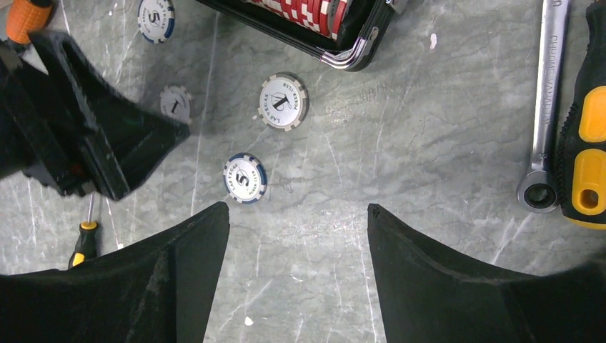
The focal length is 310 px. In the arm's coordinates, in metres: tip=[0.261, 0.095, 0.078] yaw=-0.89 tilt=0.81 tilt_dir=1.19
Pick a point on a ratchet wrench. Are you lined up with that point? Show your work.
Ratchet wrench: pixel (537, 194)
Spot straight below the gripper: (347, 180)
Offset right in the image ≈ 0.106 m
Offset up in the image ≈ 0.003 m
Image right, in the arm's axes = (cos(yaw), sin(yaw)) = (cos(-0.89), sin(-0.89)) = (0.629, -0.777)
Image up, in the arm's axes = (-sin(yaw), cos(yaw)) = (0.777, 0.629)
Move = offset right × image right + offset up × image up = 0.106 × (0.629, -0.777) + 0.003 × (0.777, 0.629) = (0.069, -0.080) m
Target = tip + move = (0.261, 0.095) + (0.069, -0.080) = (0.330, 0.015) m
Length of the move = √(0.069² + (-0.080)²) = 0.106 m
Lined up (within 0.02 m)? 0.106 ≥ 0.02, so no
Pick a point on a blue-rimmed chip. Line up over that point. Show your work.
Blue-rimmed chip: pixel (245, 176)
Spot straight below the gripper: (347, 180)
Offset right in the image ≈ -0.082 m
Offset up in the image ≈ -0.004 m
Image right, in the arm's axes = (cos(yaw), sin(yaw)) = (cos(-0.89), sin(-0.89)) = (0.629, -0.777)
Image up, in the arm's axes = (-sin(yaw), cos(yaw)) = (0.777, 0.629)
Move = offset right × image right + offset up × image up = -0.082 × (0.629, -0.777) + (-0.004) × (0.777, 0.629) = (-0.055, 0.061) m
Target = tip + move = (0.261, 0.095) + (-0.055, 0.061) = (0.206, 0.156) m
Length of the move = √((-0.055)² + 0.061²) = 0.082 m
Lined up already (within 0.02 m)? 0.082 ≥ 0.02, so no
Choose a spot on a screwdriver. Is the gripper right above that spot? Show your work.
Screwdriver: pixel (85, 250)
Spot straight below the gripper: (347, 180)
Offset right in the image ≈ -0.306 m
Offset up in the image ≈ -0.109 m
Image right, in the arm's axes = (cos(yaw), sin(yaw)) = (cos(-0.89), sin(-0.89)) = (0.629, -0.777)
Image up, in the arm's axes = (-sin(yaw), cos(yaw)) = (0.777, 0.629)
Move = offset right × image right + offset up × image up = -0.306 × (0.629, -0.777) + (-0.109) × (0.777, 0.629) = (-0.277, 0.169) m
Target = tip + move = (0.261, 0.095) + (-0.277, 0.169) = (-0.016, 0.264) m
Length of the move = √((-0.277)² + 0.169²) = 0.324 m
Lined up (within 0.02 m)? 0.324 ≥ 0.02, so no
